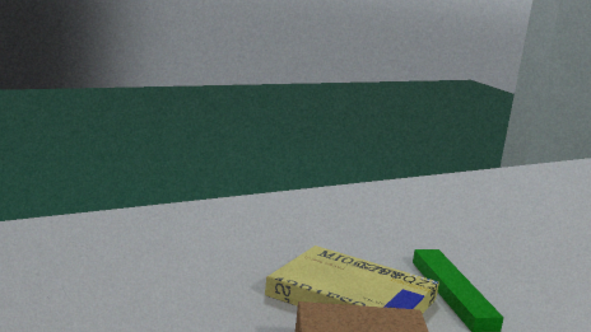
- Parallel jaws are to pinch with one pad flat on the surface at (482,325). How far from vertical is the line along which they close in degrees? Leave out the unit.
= 88
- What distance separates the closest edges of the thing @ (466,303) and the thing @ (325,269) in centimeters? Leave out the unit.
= 0.7
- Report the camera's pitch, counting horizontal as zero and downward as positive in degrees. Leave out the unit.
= 17
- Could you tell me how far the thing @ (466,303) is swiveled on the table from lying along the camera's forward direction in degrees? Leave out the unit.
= 15
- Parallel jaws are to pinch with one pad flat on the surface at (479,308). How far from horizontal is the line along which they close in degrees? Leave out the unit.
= 90
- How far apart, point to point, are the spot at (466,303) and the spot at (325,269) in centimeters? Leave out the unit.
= 11.4
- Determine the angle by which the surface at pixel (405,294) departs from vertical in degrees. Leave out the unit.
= 90
